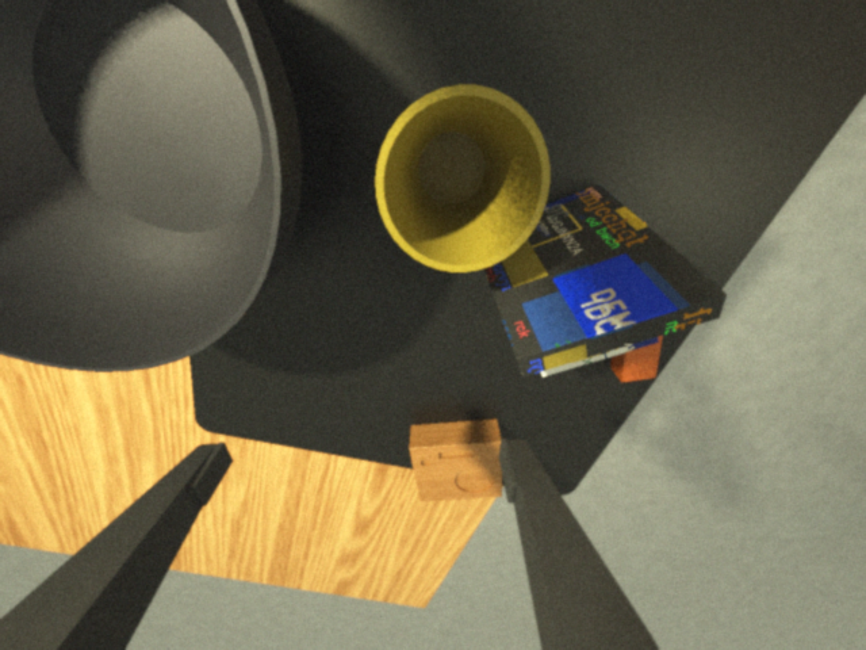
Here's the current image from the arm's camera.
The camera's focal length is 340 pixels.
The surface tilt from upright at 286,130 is 4°.
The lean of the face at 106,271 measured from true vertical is 33°.
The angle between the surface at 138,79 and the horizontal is 0°.
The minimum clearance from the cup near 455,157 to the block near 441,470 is 18.5 cm.
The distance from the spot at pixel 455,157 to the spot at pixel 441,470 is 25.2 cm.
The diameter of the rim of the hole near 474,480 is 3.7 cm.
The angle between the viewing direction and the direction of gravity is 29°.
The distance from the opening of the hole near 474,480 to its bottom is 0.3 cm.
